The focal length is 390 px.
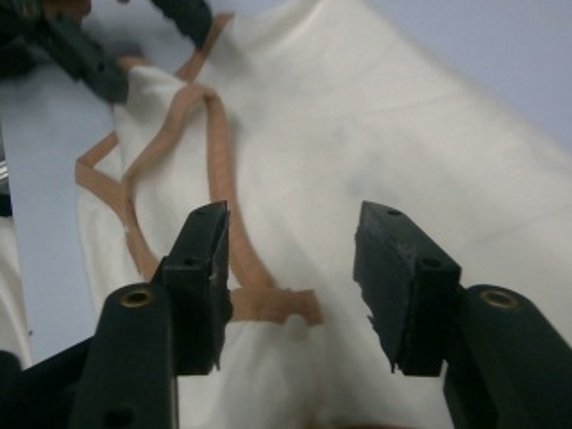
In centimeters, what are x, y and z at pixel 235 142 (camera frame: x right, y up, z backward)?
(-2.7, 3.8, -20.4)

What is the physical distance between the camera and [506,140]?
18.0cm

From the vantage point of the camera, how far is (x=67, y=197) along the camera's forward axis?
0.203m

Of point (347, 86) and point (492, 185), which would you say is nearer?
point (492, 185)

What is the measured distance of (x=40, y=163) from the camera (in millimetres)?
221

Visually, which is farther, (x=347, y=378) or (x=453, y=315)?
(x=347, y=378)

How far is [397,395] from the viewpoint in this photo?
131 millimetres

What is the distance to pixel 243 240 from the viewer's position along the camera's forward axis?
170 mm

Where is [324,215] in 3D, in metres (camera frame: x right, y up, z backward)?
(0.016, 0.000, -0.172)

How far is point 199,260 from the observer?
75 millimetres

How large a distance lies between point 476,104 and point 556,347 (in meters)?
0.161

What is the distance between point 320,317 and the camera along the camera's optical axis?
5.84 inches

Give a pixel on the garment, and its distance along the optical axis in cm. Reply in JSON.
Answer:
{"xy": [413, 126], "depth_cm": 19.2}

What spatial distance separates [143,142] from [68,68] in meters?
0.058

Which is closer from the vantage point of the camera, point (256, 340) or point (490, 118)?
point (256, 340)

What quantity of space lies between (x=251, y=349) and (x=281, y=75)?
0.156m

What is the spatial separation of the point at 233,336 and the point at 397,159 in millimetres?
107

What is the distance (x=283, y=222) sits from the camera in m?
0.173
